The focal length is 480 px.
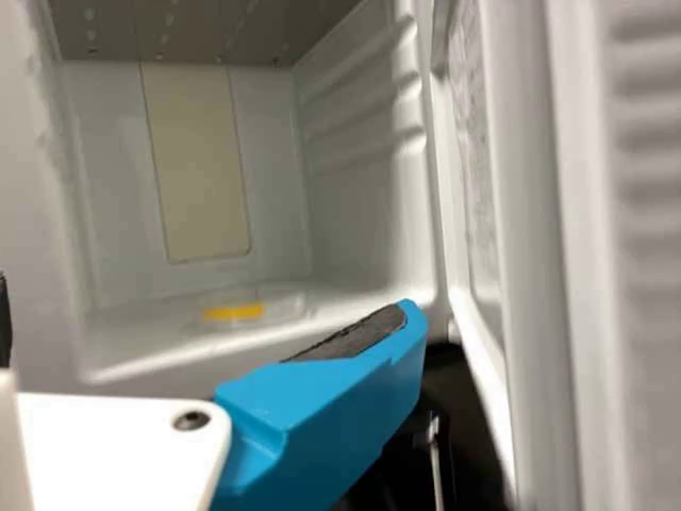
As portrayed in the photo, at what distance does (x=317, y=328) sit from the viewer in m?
0.356

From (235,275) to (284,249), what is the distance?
0.071 m

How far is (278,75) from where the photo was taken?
601 mm

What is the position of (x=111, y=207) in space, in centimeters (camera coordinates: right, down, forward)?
(-25.8, -5.4, 54.3)

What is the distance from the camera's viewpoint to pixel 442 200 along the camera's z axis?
1.253ft

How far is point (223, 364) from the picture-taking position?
33.2cm

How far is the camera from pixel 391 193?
1.456 ft

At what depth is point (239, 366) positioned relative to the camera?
33.6 centimetres

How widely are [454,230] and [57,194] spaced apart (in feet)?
0.903

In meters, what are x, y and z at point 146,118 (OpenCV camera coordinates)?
(-0.222, -0.156, 0.552)

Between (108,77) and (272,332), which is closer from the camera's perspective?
(272,332)

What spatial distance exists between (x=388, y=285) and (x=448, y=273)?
0.282 feet

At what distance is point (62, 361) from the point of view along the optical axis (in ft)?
0.959

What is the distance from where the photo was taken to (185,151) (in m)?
0.568

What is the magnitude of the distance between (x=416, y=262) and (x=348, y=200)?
0.141m

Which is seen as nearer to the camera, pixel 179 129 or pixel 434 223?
pixel 434 223
